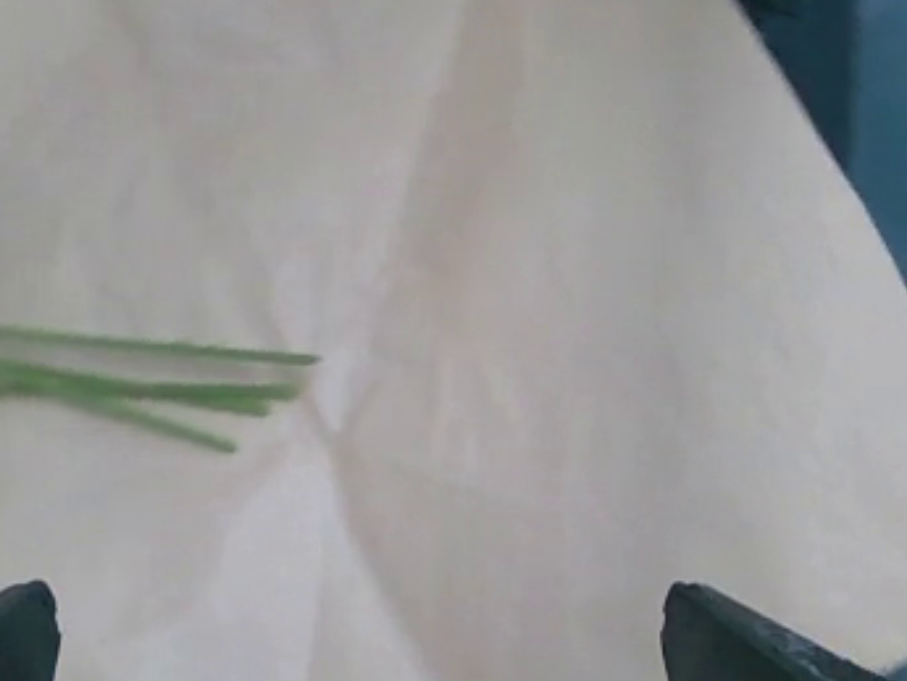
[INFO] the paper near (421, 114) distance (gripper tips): 0.407 metres
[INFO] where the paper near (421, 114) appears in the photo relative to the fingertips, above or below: above
